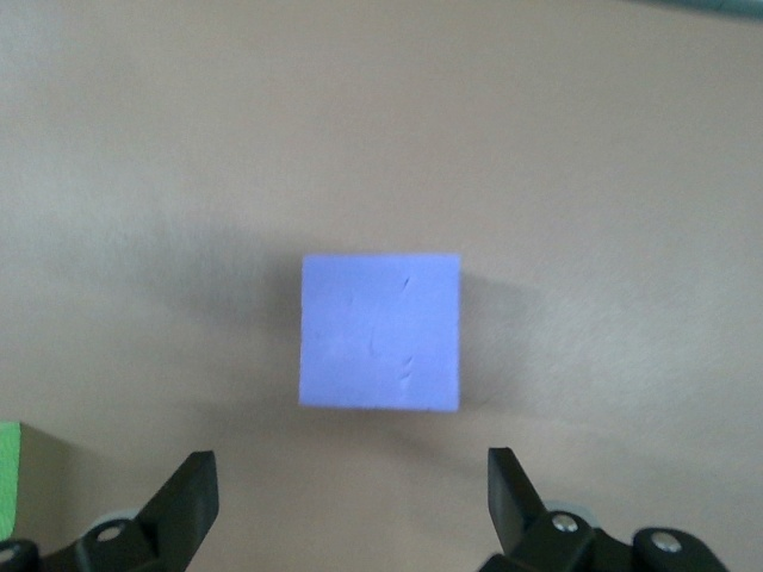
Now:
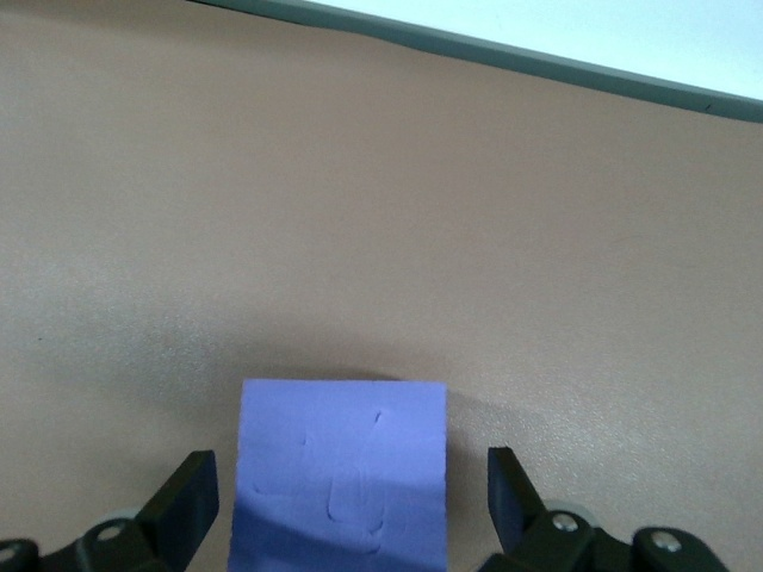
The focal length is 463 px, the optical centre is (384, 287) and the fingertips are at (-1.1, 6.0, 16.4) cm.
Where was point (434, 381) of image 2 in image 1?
[451, 253]
